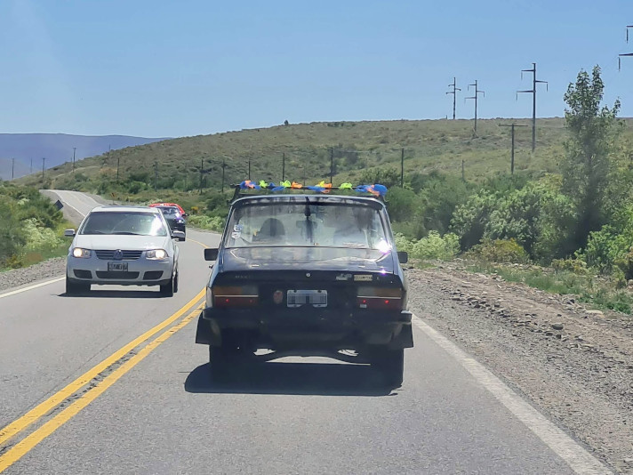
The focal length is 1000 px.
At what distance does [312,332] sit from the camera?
8742 millimetres

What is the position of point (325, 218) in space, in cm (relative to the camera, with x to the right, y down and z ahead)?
(9, -19, 1001)

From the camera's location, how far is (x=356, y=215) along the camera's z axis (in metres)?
10.1

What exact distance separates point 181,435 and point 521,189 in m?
37.3

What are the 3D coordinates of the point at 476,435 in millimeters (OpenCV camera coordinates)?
(1185, 1460, 7381)

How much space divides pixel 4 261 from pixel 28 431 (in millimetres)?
28368

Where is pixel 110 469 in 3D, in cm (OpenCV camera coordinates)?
(-129, 146, 627)

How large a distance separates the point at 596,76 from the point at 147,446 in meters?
30.7

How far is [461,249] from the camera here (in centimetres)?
4055

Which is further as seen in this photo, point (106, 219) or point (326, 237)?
point (106, 219)

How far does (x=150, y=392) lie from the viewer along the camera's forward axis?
8926 mm

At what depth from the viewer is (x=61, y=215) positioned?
72.5 meters

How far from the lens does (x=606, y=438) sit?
292 inches

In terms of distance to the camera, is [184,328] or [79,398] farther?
[184,328]

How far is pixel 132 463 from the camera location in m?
6.40

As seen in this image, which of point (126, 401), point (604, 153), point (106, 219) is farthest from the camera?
point (604, 153)

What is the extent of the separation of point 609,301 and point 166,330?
956cm

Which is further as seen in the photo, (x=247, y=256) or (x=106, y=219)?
(x=106, y=219)

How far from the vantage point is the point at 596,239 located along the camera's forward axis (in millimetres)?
32386

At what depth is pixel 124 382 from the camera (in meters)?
9.47

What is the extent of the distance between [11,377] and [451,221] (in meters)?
34.1

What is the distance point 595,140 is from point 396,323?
27.5 meters

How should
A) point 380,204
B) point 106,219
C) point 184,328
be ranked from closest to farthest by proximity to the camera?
point 380,204 → point 184,328 → point 106,219
